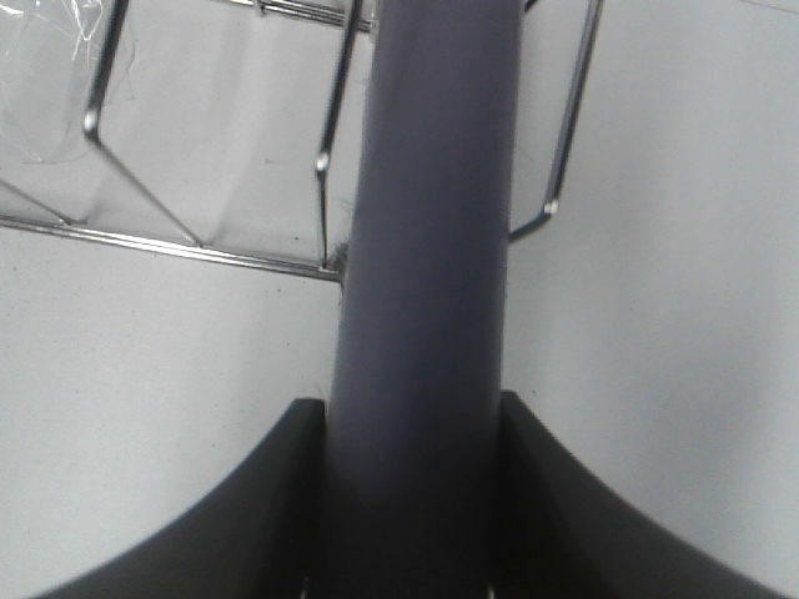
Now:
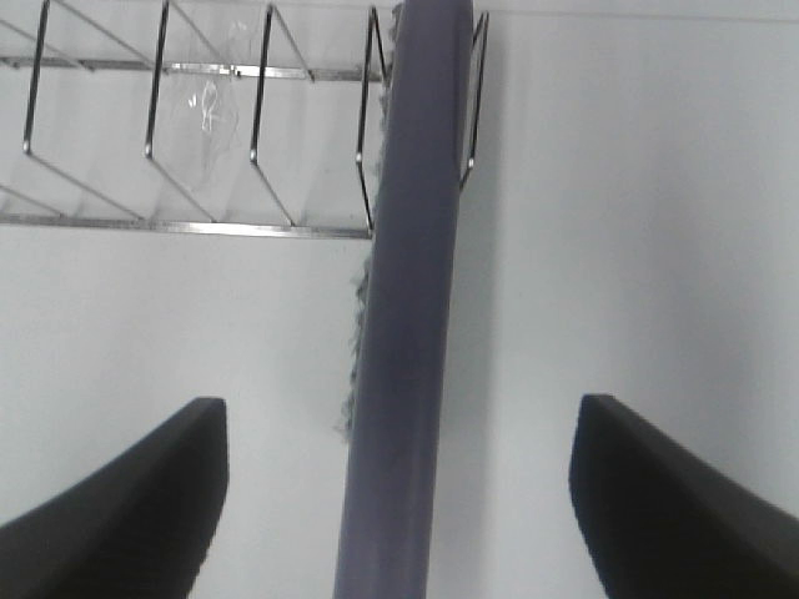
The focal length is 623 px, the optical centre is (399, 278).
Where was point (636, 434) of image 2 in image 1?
on the gripper
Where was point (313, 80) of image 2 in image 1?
[264, 11]
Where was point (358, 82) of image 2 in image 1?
[337, 29]
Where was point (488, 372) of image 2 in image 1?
hidden
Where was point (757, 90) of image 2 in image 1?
out of view
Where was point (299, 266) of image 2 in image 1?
[202, 306]
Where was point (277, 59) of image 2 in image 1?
out of view
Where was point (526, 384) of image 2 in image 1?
hidden
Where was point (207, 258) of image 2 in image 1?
[50, 276]
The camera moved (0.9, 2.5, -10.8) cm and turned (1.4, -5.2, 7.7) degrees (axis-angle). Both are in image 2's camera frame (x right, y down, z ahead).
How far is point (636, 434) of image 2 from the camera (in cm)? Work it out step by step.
Match in image 1: it moves with the camera, so can't triangulate
Estimated depth ≈ 10.0 cm
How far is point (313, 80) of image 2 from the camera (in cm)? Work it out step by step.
Match in image 1: (264, 11)
Lens distortion: small
Without the rotation = (264, 11) rotated by (-1.4, 5.2, -7.7) degrees = (291, 49)
Parallax in y = 49 − 80 = -31 px
Pixels from centre = 49 − 278 = -229 px
Depth = (focal length × move down − pixels from centre × move ahead) / parallax = (623 × 2.5 − (-229) × (-10.8)) / (-31) = (1557.5 − 2473.2) / (-31) = -915.7 / (-31) = 29.5 cm
